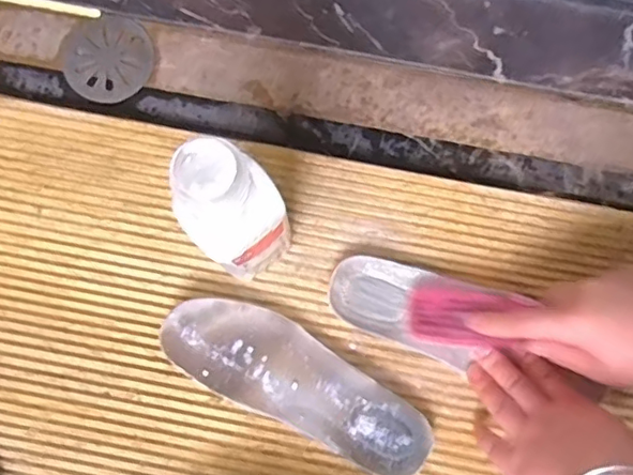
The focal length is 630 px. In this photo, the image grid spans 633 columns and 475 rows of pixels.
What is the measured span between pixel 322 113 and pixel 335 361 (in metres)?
0.213

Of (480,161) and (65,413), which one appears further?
(480,161)

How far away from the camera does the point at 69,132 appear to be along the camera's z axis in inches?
20.56

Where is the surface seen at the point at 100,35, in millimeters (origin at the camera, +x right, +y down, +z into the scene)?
(-189, -177, 552)

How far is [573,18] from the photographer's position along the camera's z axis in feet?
1.413

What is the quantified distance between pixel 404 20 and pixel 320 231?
175mm

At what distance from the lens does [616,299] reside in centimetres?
40.5

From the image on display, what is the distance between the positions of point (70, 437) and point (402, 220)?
0.313 m

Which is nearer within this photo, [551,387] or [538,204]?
[551,387]

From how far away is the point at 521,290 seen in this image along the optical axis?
0.504m

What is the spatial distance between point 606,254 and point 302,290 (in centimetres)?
25.0

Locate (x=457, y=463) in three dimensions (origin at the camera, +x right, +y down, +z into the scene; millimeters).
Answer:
(110, 176, 485)

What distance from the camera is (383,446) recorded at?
48.0cm

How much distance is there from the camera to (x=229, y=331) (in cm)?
49.0

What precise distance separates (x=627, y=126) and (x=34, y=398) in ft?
1.769

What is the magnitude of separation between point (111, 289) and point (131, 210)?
66mm

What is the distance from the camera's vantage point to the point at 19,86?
0.544 m

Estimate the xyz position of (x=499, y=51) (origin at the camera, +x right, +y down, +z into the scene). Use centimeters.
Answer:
(14.5, -14.7, 49.6)

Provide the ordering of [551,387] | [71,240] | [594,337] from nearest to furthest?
[594,337] < [551,387] < [71,240]

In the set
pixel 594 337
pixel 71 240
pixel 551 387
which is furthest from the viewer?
pixel 71 240

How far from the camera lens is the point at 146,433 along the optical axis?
0.489 meters

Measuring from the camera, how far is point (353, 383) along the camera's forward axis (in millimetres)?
481
